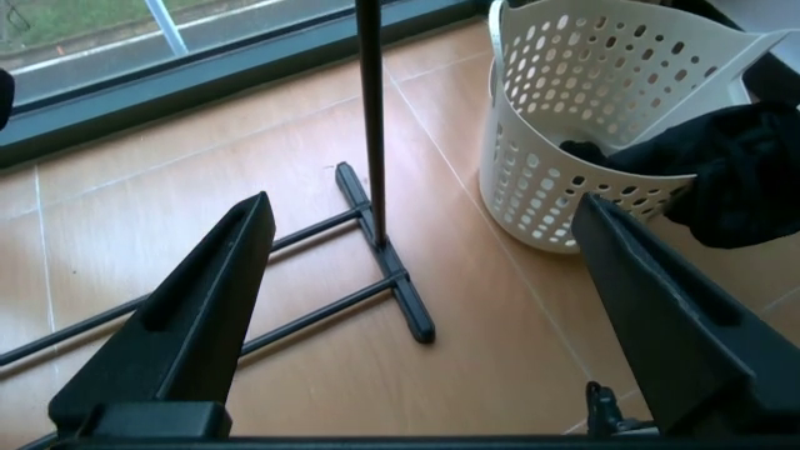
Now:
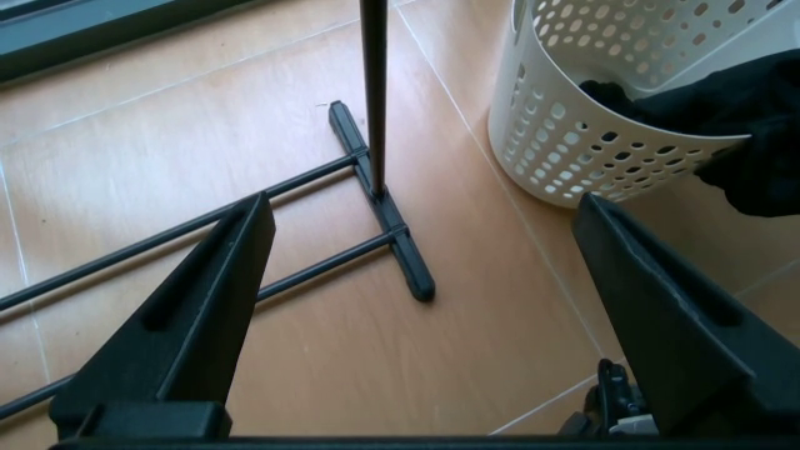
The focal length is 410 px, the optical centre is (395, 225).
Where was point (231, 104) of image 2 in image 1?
[249, 167]
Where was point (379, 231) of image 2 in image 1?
[381, 277]
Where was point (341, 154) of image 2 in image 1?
[346, 208]
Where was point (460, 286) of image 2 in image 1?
[459, 328]
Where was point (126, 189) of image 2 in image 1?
[151, 243]
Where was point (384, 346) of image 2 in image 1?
[387, 387]
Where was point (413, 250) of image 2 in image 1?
[413, 294]
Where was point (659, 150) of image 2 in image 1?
[623, 191]
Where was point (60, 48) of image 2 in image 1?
[105, 123]
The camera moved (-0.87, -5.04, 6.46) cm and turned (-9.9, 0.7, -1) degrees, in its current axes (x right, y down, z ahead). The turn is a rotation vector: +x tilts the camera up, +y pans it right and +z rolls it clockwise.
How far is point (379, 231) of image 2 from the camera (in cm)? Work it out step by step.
Match in image 1: (381, 277)
Lens distortion: small
Without the rotation = (381, 277) rotated by (9.9, -0.7, 1) degrees = (376, 206)
Parallax in y = 206 − 231 = -25 px
Pixels from centre = 206 − 225 = -19 px
Depth = (focal length × move down − pixels from centre × move ahead) ÷ parallax = (410 × (-5.04) − (-19) × 6.46) ÷ (-25) = (-2066.4 − (-122.74)) ÷ (-25) = -1943.66 ÷ (-25) = 77.7 cm
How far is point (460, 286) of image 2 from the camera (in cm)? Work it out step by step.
Match in image 1: (459, 328)
Lens distortion: small
Without the rotation = (459, 328) rotated by (9.9, -0.7, 1) degrees = (451, 256)
Parallax in y = 256 − 286 = -30 px
Pixels from centre = 256 − 225 = 31 px
Depth = (focal length × move down − pixels from centre × move ahead) ÷ parallax = (410 × (-5.04) − 31 × 6.46) ÷ (-30) = (-2066.4 − 200.26) ÷ (-30) = -2266.66 ÷ (-30) = 75.6 cm
